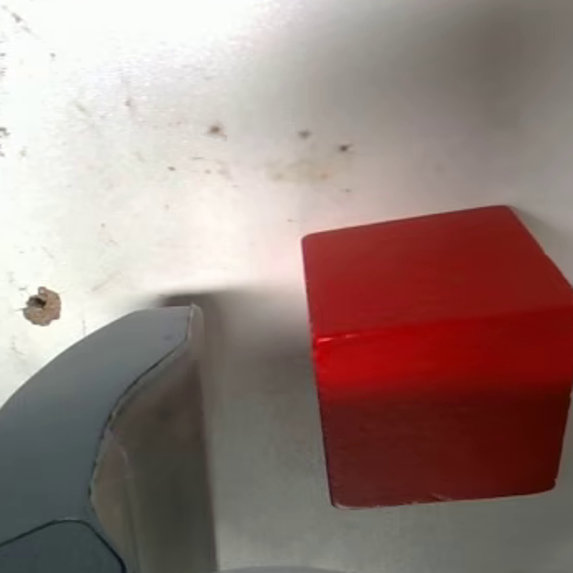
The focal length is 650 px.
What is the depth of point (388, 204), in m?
0.128
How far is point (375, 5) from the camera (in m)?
0.108
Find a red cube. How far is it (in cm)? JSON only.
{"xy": [449, 323], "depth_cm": 9.6}
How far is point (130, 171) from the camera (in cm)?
12.8
